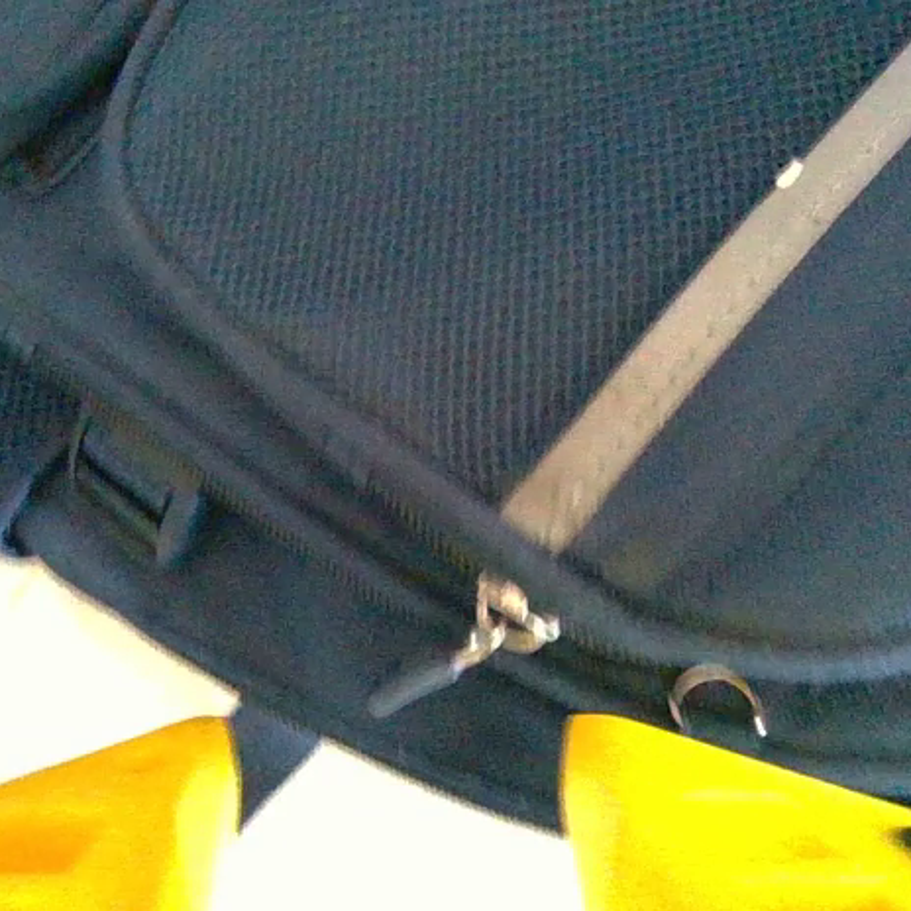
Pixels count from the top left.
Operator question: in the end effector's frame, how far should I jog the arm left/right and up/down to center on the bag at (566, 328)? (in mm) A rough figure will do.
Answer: 24 millimetres right / 43 millimetres up
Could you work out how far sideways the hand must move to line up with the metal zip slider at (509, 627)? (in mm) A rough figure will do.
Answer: 17 millimetres right
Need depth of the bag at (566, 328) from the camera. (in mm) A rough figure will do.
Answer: 108 millimetres
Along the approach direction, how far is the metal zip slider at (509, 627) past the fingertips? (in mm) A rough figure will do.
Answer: 25 millimetres
